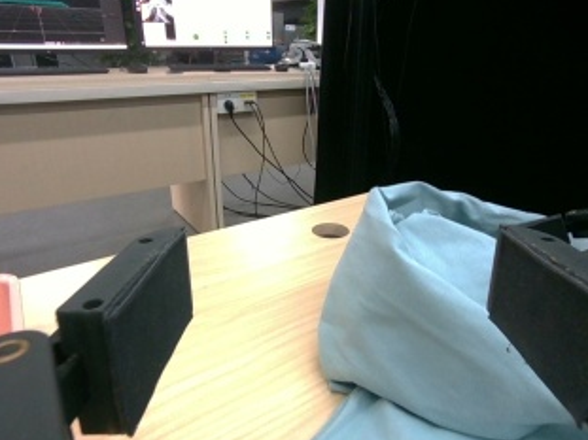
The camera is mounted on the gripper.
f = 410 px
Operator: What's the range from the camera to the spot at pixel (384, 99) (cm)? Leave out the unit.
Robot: 149.6
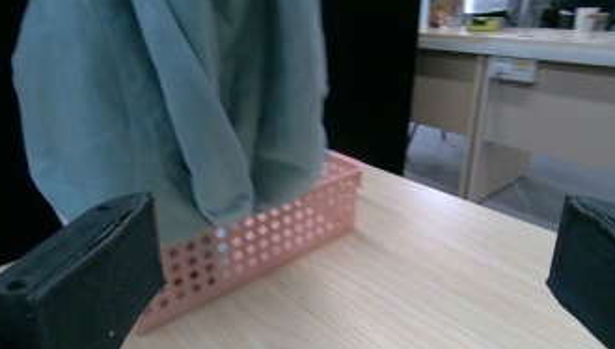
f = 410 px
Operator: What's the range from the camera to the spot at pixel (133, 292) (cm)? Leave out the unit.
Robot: 8.0
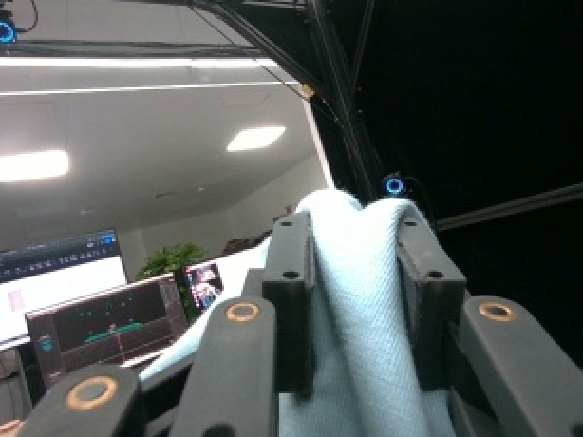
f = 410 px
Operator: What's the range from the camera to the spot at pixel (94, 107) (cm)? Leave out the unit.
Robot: 341.1
